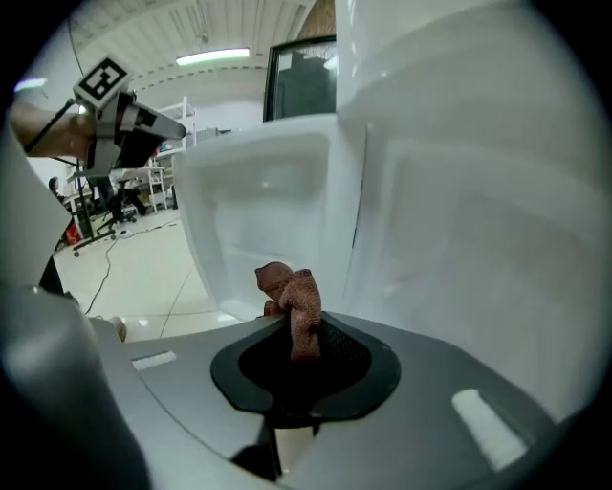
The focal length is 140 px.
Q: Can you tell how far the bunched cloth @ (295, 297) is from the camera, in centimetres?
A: 9.2 centimetres
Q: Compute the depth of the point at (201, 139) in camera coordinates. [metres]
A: 2.516 metres
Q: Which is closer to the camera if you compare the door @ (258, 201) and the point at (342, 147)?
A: the point at (342, 147)
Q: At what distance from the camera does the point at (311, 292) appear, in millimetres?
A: 94 millimetres
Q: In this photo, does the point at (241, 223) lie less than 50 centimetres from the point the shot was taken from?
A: yes
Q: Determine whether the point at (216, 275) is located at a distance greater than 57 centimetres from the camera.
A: no
